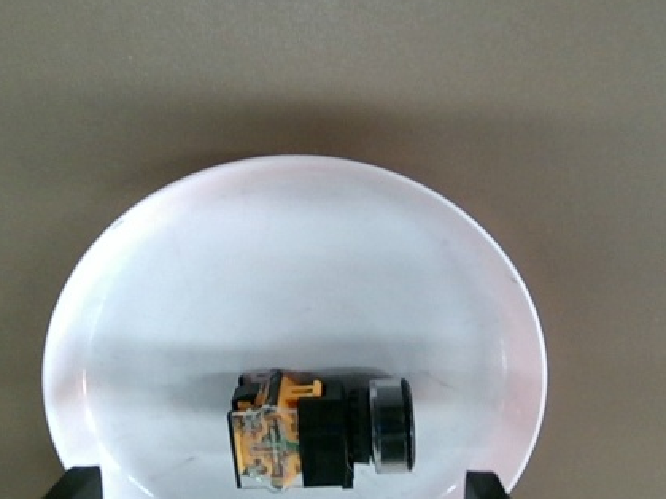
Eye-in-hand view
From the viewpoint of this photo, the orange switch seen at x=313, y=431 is 22cm away.
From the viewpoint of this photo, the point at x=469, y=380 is 25cm away.
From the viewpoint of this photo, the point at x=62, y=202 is 22cm away.
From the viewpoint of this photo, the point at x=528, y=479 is 26cm away.
